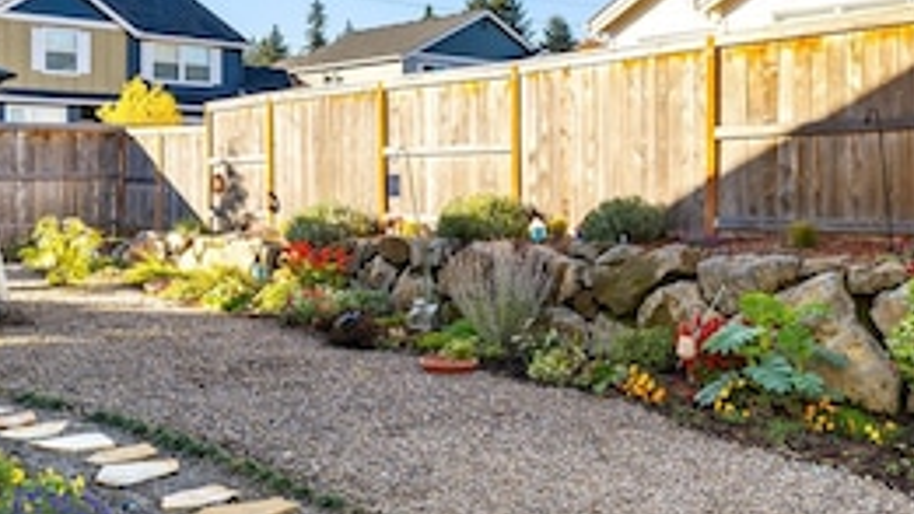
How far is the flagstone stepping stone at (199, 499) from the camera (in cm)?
444.5
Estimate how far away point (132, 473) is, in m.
4.77
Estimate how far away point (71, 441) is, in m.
5.32
